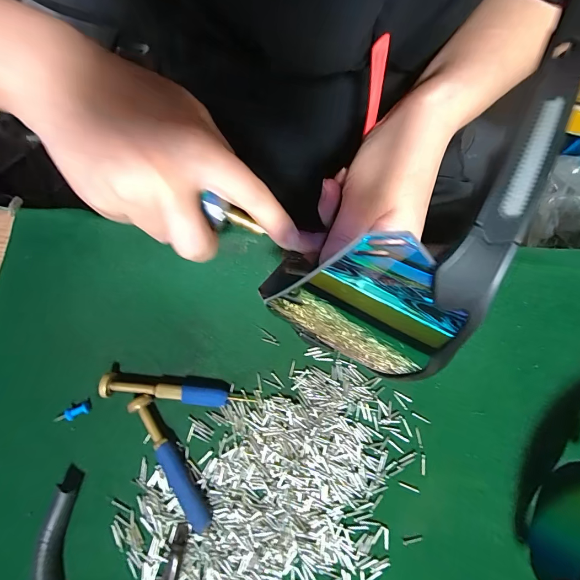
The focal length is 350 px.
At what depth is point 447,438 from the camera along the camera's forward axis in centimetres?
21.7

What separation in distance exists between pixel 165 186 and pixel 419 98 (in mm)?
144

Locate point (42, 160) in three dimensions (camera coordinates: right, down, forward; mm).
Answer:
(-810, -424, 1134)

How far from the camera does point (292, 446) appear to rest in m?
0.22

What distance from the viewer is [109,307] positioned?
0.24 m

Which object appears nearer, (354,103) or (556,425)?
(556,425)

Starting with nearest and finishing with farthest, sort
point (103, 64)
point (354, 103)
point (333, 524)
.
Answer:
1. point (103, 64)
2. point (333, 524)
3. point (354, 103)

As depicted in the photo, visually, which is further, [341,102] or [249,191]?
[341,102]

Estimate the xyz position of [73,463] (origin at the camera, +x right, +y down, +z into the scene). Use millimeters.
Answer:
(-138, 110, 220)

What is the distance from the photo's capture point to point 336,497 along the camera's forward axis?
0.689 ft

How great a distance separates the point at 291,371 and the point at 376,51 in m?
0.20

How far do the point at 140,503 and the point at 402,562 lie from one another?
160mm

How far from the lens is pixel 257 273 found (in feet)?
0.80

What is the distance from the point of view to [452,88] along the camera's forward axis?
0.622ft

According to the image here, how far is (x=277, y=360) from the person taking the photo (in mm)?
231

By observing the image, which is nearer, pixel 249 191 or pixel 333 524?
pixel 249 191

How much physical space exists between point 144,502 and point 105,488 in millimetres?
27

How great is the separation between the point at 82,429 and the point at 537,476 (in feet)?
0.94

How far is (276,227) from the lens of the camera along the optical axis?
7.70 inches

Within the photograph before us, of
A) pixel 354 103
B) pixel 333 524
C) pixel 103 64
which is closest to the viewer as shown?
pixel 103 64

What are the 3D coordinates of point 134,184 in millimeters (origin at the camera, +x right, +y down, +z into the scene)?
(-71, -49, 160)

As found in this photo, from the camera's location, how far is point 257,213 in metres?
0.19
